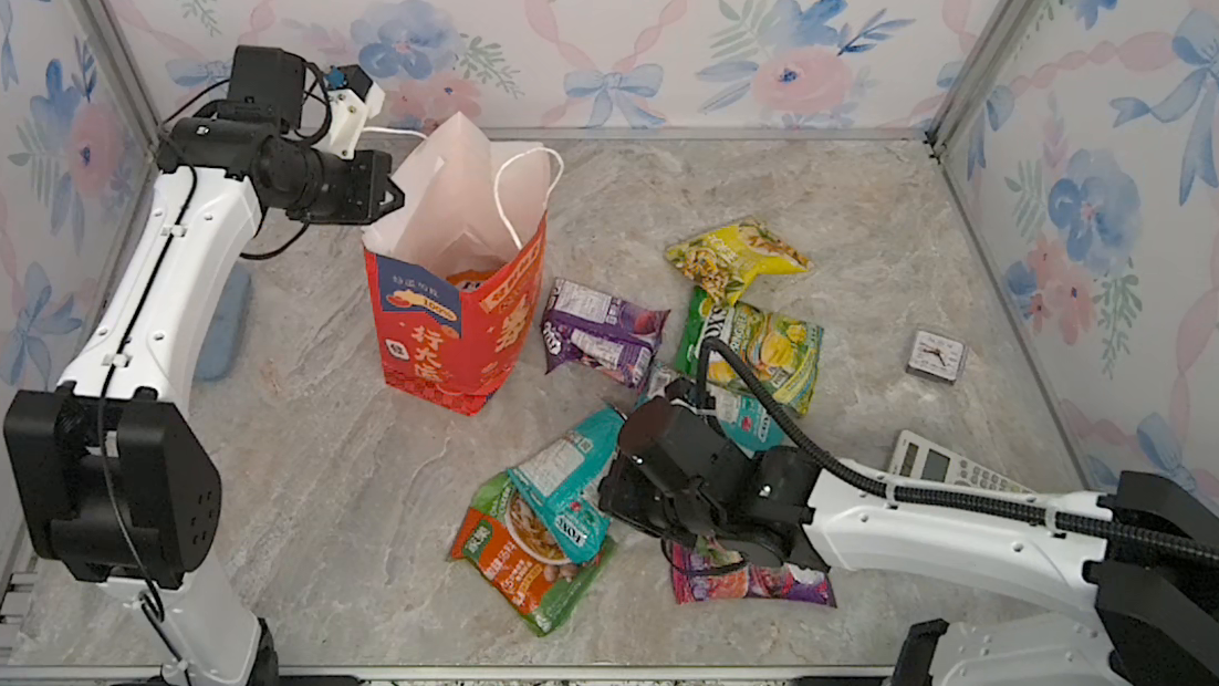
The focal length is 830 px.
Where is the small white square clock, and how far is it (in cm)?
(933, 357), 97.2 cm
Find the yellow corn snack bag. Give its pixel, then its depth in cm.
(725, 262), 104.3 cm
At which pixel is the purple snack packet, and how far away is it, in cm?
(606, 335), 97.1 cm
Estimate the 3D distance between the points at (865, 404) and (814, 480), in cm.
41.6
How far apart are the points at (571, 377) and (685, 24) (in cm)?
50.3
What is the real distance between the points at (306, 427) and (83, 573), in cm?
44.5
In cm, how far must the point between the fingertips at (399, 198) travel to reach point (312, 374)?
27.9
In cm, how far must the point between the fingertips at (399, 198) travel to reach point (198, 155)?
28.2
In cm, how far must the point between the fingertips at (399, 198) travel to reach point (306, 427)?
29.9
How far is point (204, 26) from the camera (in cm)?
112.2
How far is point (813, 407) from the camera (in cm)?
95.5
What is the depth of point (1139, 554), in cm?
48.4
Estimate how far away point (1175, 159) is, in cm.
84.1
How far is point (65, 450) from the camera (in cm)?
49.2
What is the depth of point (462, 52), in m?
1.164
